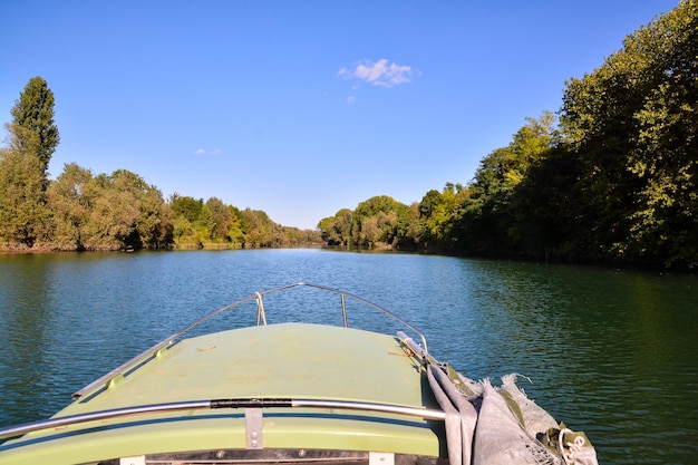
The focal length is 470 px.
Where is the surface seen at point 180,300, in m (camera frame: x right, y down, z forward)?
(-7.57, 3.05, 21.27)

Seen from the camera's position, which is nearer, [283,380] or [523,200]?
[283,380]

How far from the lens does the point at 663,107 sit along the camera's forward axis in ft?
91.0

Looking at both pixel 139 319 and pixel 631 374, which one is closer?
pixel 631 374

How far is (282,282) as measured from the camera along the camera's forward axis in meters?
30.4

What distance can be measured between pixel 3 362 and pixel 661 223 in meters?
33.6

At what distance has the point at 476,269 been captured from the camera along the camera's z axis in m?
39.9

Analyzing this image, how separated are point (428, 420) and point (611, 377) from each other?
8.48 meters

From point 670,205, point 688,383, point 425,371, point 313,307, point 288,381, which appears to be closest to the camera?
point 288,381

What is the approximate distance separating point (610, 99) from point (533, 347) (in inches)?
1111

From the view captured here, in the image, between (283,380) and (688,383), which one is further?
(688,383)

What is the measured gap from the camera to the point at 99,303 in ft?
62.8

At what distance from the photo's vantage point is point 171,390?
356 centimetres

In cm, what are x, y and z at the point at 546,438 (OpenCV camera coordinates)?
(110, 114, 263)

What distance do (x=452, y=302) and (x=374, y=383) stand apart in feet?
57.5

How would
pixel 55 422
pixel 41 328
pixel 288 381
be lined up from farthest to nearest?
pixel 41 328 > pixel 288 381 > pixel 55 422

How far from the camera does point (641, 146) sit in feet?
98.6

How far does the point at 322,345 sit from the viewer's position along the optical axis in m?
4.78

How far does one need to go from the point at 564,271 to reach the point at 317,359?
113 ft

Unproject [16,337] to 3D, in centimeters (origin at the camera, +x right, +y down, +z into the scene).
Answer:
(-916, 289, 1307)

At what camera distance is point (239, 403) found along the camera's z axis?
267cm

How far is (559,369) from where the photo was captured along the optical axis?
1034 centimetres

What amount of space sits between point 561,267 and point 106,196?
61.1 m
